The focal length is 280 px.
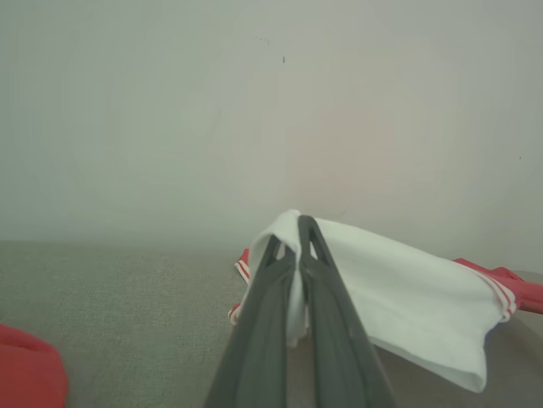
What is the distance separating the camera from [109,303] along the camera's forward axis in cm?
28.0

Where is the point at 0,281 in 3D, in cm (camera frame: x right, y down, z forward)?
(-27.7, 7.9, 28.4)

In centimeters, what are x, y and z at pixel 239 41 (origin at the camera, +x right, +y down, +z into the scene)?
(-4.4, -22.6, 37.8)

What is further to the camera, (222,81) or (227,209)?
(227,209)

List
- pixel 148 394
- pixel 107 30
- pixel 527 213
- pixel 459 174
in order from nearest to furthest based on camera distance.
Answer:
1. pixel 148 394
2. pixel 107 30
3. pixel 459 174
4. pixel 527 213

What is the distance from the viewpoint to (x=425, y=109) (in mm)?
466

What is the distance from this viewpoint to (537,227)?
65.3cm

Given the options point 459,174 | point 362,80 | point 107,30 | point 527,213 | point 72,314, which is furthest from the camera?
point 527,213

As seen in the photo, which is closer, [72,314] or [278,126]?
[72,314]

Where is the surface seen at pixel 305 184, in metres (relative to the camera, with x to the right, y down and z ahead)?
(0.060, -0.035, 0.488)

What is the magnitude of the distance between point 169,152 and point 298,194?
0.222 meters

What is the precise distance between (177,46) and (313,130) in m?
0.230

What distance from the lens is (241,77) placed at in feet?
1.303

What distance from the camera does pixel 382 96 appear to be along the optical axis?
1.453 ft

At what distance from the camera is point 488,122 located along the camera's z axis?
499 mm

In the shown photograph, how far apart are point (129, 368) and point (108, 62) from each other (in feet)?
1.188

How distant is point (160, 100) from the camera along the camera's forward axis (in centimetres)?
39.4

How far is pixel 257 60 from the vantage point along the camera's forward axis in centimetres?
39.1

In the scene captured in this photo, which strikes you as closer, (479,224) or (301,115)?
(301,115)

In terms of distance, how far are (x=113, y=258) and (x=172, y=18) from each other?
1.034 feet

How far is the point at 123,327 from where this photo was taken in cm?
25.8

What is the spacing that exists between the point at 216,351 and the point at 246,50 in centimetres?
37.2

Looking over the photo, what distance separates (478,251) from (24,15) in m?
0.938
